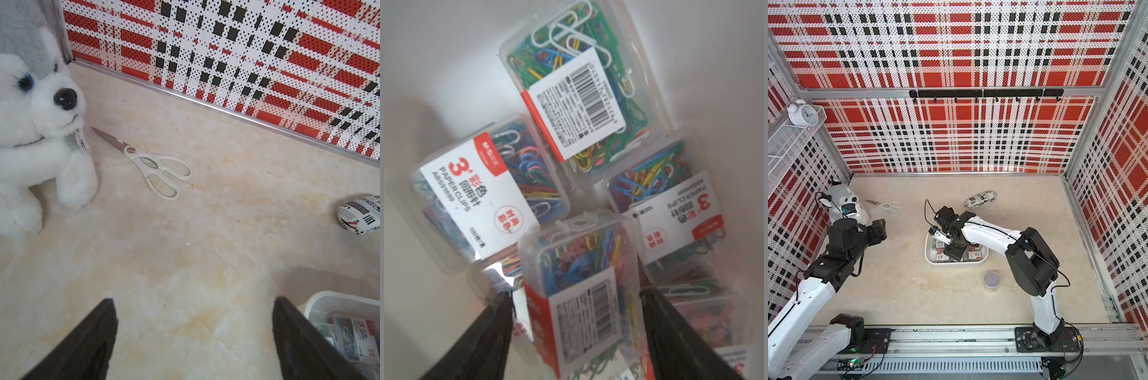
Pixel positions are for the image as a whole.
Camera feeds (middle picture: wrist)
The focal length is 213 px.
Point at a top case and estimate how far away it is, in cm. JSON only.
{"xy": [583, 263], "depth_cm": 8.9}
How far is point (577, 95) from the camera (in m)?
0.09
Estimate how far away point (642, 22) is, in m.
0.10
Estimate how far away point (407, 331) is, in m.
0.08
